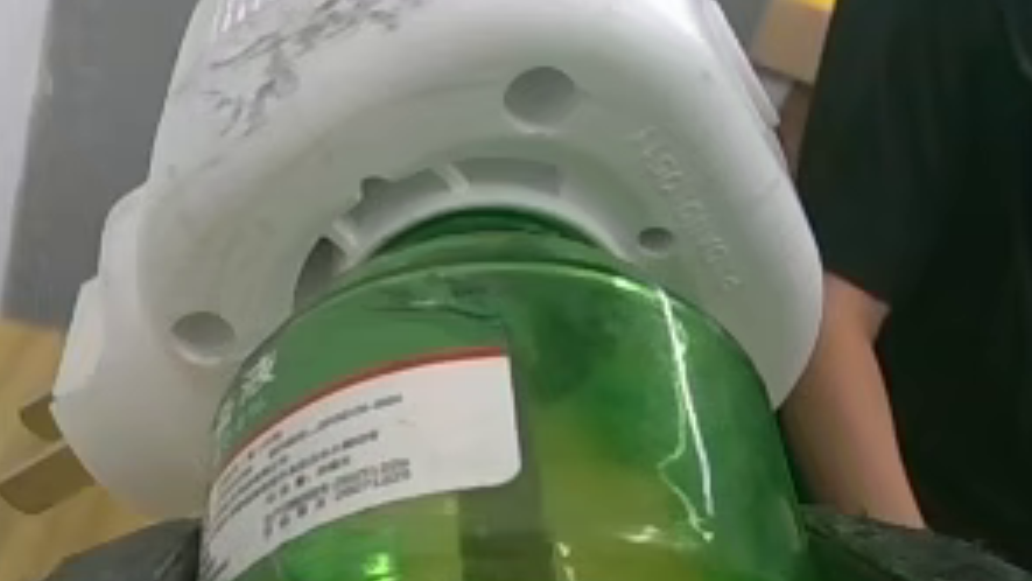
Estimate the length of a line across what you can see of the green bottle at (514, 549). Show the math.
Real size ≈ 3.7 cm
Edges: (204, 549), (802, 549)
Size in the image = 802 - 204 = 598 px
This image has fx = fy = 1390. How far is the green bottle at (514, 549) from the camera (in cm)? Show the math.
Depth = focal length * real size / size in the image = 1390 * 3.7 / 598 = 8.6 cm
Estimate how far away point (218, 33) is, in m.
0.117
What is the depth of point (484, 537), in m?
0.076
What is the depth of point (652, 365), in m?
0.087
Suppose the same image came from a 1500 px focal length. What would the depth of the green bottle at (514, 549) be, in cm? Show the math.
Depth = focal length * real size / size in the image = 1500 * 3.7 / 598 = 9.3 cm
